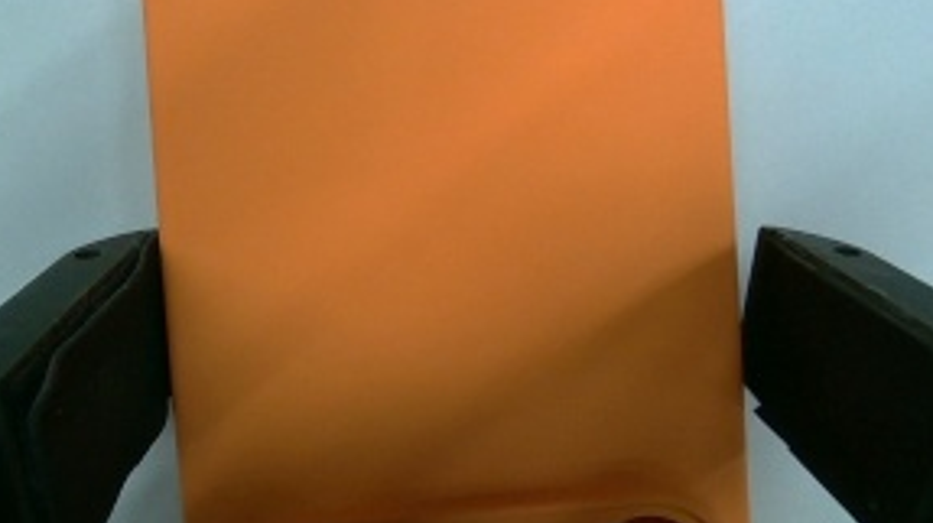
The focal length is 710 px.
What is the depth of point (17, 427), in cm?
6.2
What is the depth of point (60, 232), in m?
0.100
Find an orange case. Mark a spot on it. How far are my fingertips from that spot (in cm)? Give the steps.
Where the fingertips would meet: pixel (473, 313), depth ≈ 11.4 cm
Orange case: pixel (440, 40), depth ≈ 8.4 cm
Forward = object depth - fingertip depth = 8.4 - 11.4 = -3.0 cm
Right of the fingertips ≈ -0.6 cm
Down from the fingertips ≈ -3.4 cm
Distance = sqrt(forward^2 + right^2 + down^2) = sqrt((-3.0)^2 + (-0.6)^2 + (-3.4)^2) = 4.6 cm
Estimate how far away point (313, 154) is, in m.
0.084
